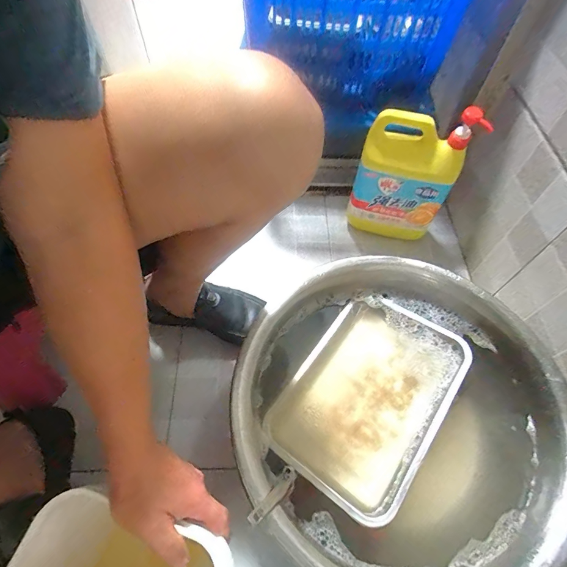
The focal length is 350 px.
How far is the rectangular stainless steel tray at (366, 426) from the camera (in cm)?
54.5
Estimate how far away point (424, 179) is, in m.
0.653
